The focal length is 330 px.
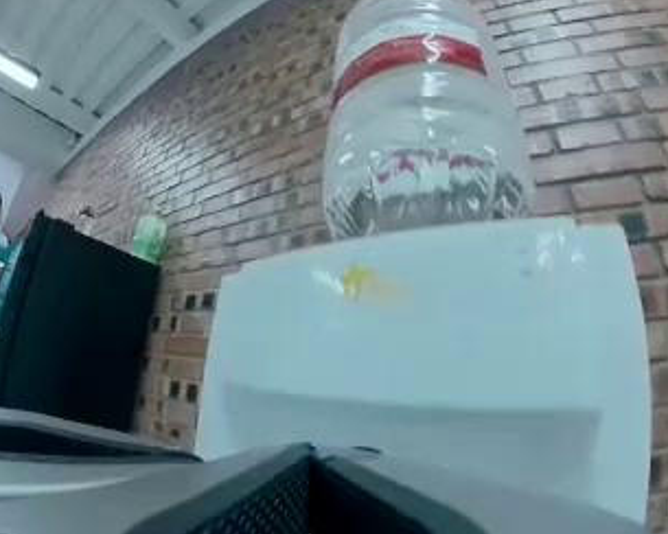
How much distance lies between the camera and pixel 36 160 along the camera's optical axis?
2544 millimetres

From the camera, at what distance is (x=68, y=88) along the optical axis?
7.314 ft

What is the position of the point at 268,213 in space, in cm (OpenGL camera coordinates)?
(-16.0, 13.3, -79.5)

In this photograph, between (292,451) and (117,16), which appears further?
(117,16)

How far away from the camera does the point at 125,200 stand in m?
1.31

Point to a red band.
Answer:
[408, 55]

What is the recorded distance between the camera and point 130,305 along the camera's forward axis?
83.0 centimetres

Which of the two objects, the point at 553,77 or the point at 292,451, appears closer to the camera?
the point at 292,451

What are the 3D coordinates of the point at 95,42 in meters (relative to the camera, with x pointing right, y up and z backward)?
(-1.760, 1.725, -1.862)

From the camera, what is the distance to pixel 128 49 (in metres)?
1.96

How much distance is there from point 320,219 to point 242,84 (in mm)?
779

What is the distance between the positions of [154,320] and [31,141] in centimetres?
311.4

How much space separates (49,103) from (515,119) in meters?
3.59

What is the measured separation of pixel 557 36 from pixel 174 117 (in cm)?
146.3

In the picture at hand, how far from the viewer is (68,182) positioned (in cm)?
215.2

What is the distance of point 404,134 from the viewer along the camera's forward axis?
289 millimetres

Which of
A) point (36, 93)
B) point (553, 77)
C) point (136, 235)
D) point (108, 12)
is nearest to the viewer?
point (553, 77)

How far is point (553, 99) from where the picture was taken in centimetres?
53.5

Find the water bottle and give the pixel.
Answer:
(423, 132)
